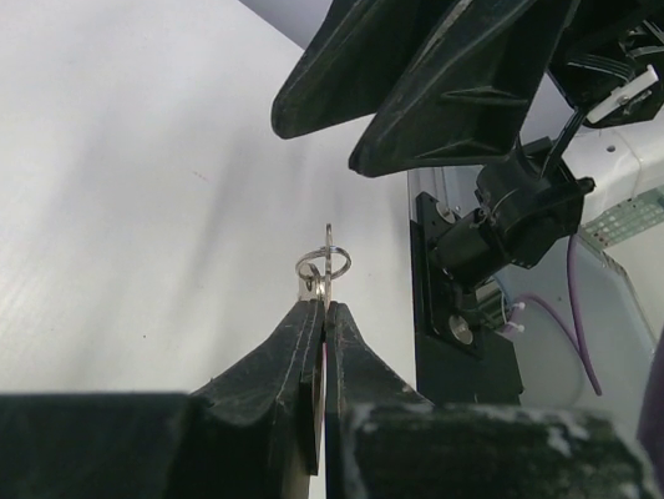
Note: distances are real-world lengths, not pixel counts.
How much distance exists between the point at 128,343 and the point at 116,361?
12 millimetres

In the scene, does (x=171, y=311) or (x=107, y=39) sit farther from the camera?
(x=107, y=39)

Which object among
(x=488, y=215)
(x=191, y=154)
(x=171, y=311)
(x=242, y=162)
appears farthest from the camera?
(x=488, y=215)

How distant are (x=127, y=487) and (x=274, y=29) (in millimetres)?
617

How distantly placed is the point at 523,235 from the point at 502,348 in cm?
13.6

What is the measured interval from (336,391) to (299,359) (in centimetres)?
1.8

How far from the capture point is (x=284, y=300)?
0.34 meters

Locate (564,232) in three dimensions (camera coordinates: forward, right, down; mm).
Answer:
(409, 198, -14)

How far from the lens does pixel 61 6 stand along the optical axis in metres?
0.37

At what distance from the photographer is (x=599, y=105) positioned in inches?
10.98

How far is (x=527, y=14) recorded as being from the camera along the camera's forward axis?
0.570 ft

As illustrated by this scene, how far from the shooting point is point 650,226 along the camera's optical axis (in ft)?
2.79

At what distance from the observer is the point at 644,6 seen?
23.9 centimetres

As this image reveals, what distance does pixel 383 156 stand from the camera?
15.4 centimetres

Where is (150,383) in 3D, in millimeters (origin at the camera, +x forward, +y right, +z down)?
(249, -93, 68)

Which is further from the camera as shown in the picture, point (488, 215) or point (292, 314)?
point (488, 215)

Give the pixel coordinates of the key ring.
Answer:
(322,263)

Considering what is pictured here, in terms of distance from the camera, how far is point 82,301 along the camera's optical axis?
252mm
